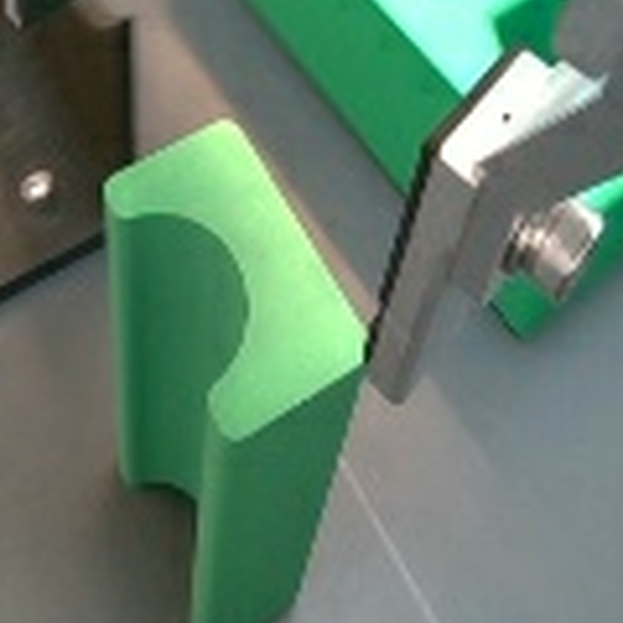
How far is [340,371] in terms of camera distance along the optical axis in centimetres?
16.9

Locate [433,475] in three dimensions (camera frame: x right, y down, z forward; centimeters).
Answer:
(3.9, 4.0, 27.9)

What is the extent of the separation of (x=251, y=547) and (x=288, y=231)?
0.060 metres

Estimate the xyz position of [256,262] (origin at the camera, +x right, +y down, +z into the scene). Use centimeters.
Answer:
(-1.2, -0.8, 17.8)

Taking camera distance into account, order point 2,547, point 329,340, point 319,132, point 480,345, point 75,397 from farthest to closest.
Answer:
point 319,132 > point 480,345 > point 75,397 > point 2,547 > point 329,340

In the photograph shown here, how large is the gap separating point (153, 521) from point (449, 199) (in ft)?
0.554

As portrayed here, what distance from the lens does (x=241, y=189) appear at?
7.37 inches

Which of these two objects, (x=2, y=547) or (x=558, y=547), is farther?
(x=558, y=547)

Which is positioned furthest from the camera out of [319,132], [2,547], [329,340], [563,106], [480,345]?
[319,132]

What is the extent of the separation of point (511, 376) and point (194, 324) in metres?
0.140

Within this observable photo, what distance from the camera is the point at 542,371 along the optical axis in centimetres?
30.5

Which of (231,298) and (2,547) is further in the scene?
(2,547)

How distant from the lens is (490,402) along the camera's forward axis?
0.296m

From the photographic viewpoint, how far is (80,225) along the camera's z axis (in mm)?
293

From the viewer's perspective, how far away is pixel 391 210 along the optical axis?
1.079 ft

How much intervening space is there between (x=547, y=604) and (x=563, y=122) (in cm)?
18.7

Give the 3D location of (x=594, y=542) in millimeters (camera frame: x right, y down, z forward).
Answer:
(88, 55, 278)

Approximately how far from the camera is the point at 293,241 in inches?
7.18

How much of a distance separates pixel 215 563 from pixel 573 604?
0.412 feet

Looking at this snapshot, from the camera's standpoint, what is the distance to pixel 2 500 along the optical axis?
24.8 centimetres

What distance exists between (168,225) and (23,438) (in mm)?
108

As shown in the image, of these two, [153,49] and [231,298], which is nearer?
[231,298]

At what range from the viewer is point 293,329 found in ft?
0.564
